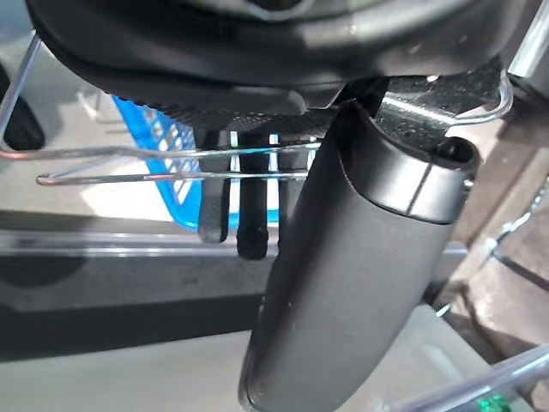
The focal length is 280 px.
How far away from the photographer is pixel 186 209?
372 millimetres

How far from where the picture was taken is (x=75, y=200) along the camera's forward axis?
0.62 meters

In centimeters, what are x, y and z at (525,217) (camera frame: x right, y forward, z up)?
(95.7, 109.6, -5.1)

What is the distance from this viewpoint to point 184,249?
61.4 centimetres

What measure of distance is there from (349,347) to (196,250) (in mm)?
592

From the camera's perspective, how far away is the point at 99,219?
0.65m

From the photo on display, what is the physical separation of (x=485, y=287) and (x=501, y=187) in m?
0.46

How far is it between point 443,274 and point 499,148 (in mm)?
524

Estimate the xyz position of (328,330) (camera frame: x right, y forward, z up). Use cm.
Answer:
(1.2, 7.1, -3.2)

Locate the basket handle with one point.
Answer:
(172, 164)

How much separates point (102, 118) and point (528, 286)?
152.5 centimetres

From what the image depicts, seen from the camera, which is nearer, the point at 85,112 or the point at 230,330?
the point at 85,112

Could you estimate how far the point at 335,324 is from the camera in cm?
7.0

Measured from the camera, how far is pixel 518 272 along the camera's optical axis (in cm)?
113.3

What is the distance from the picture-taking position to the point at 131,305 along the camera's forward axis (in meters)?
0.63

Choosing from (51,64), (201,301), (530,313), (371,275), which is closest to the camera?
(371,275)

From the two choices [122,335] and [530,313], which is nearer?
[122,335]

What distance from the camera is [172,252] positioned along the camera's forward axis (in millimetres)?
602
